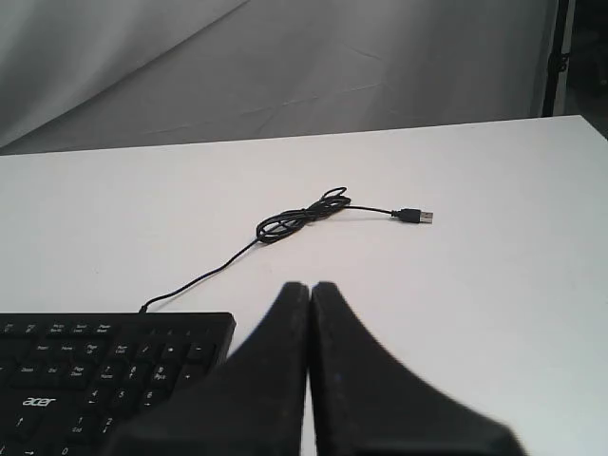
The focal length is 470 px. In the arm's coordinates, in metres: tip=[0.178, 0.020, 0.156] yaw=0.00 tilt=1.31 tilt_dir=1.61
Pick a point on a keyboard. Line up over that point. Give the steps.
Keyboard: at (81, 372)
Going straight down, the gripper lands: below the picture
Gap right in the picture ~ -0.173 m
Gap up in the picture ~ 0.122 m
Picture right, in the arm's axes = (cos(yaw), sin(yaw)) = (cos(0.00), sin(0.00)) = (1.000, 0.000)
Picture up, in the arm's axes = (-sin(yaw), cos(yaw)) = (0.000, 1.000)
Move = gap right * picture right + gap up * picture up = -0.173 * (1.000, 0.000) + 0.122 * (0.000, 1.000) = (-0.173, 0.122) m
Target = tip + move = (0.178, 0.020) + (-0.173, 0.122) = (0.005, 0.142) m
Distance to move = sqrt((-0.173)**2 + 0.122**2) = 0.212 m
Lined up to begin with (within 0.02 m)? 0.212 >= 0.02, so no
